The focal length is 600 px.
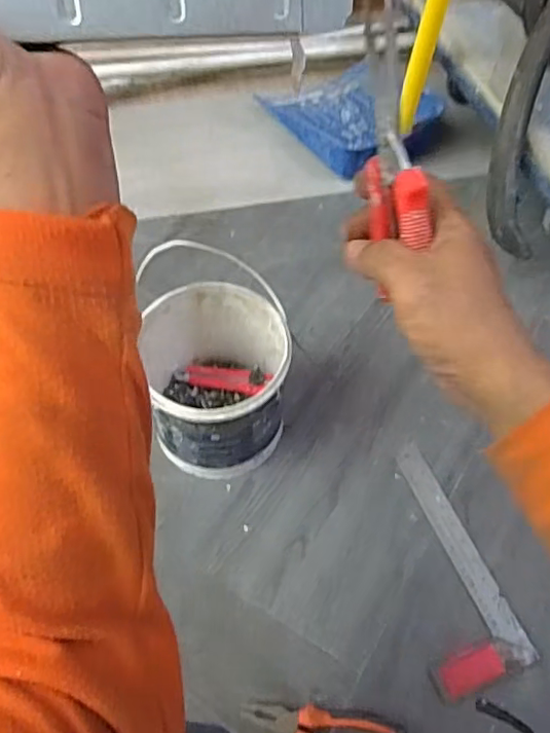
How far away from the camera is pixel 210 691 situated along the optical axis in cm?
65.7

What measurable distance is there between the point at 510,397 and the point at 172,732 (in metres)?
0.232

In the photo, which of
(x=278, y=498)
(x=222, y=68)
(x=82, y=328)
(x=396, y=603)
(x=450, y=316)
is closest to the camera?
(x=82, y=328)

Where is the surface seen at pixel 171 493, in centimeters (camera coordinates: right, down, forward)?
(-13.6, 16.8, 77.9)

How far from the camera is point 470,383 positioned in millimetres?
306

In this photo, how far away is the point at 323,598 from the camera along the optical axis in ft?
2.366

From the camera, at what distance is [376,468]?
2.652ft

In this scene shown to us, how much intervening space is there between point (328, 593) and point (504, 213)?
54.9cm

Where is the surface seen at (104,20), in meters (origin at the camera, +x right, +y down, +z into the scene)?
(-0.077, -0.155, 0.281)

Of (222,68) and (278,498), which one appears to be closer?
(278,498)

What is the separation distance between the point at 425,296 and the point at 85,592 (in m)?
0.221

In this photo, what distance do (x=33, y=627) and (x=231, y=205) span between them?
88.7cm

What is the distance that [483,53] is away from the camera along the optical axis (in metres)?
0.954

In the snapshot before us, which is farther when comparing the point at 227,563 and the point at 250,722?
the point at 227,563

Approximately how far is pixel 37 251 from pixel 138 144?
0.963m

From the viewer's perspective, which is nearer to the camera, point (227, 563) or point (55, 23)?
point (55, 23)

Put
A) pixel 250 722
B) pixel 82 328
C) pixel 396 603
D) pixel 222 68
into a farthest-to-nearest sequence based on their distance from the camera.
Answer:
pixel 222 68 → pixel 396 603 → pixel 250 722 → pixel 82 328

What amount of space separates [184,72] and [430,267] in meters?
1.079

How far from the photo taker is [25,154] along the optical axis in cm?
26.4

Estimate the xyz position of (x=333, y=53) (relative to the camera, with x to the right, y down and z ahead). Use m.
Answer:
(0.116, -0.613, 1.231)

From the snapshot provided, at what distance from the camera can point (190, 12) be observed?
0.924 ft

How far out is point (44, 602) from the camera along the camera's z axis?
0.271 meters

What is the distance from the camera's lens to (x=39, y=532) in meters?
0.271
